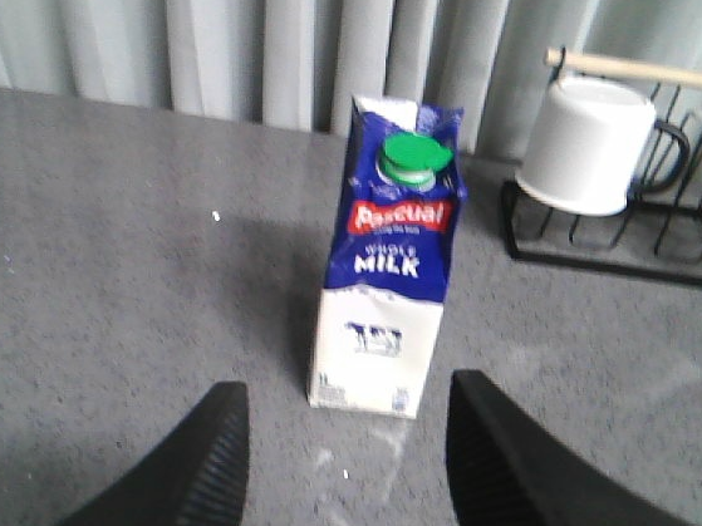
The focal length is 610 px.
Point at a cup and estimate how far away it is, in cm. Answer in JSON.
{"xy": [593, 127], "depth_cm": 47.7}
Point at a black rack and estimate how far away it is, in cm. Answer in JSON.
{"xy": [654, 242], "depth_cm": 62.1}
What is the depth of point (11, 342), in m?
0.435
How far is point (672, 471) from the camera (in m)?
0.416
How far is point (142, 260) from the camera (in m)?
0.518
